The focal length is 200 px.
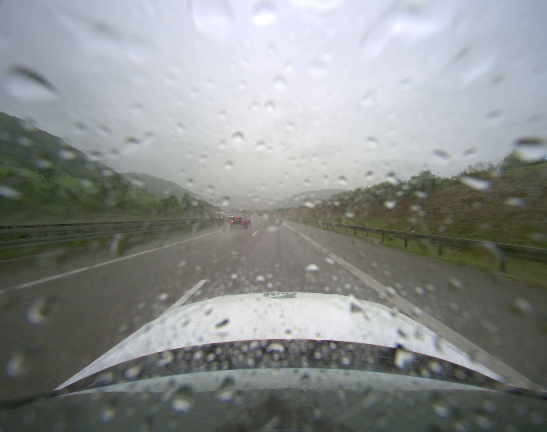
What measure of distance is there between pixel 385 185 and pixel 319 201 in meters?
35.7

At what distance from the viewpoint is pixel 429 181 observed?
66.0 feet

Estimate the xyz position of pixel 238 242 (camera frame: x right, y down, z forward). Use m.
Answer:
(-2.27, 1.63, 12.04)

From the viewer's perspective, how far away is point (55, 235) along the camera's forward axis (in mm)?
11087

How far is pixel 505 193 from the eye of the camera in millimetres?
11900

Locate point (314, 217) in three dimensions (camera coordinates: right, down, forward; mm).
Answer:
(9343, 588, 51779)

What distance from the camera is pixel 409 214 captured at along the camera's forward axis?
17498 mm

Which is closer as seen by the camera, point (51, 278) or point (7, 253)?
point (51, 278)

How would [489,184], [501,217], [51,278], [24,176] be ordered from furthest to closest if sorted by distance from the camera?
[24,176], [489,184], [501,217], [51,278]

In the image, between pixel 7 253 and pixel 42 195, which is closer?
pixel 7 253

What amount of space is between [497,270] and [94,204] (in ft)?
174

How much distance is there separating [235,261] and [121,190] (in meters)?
60.4

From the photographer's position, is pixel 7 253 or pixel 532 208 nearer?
pixel 7 253

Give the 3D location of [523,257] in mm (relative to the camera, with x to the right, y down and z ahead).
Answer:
(5819, 994, 4829)

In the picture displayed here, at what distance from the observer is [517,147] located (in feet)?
60.3

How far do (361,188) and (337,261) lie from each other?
1285 inches

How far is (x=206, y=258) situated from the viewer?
751 cm

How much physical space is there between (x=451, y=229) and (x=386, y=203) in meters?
14.0

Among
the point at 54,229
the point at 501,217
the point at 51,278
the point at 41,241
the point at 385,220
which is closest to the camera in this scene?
the point at 51,278

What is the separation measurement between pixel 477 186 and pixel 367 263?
15.0m

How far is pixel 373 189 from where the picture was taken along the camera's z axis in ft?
96.1

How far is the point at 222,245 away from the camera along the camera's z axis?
1082cm

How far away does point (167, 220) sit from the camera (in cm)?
2214
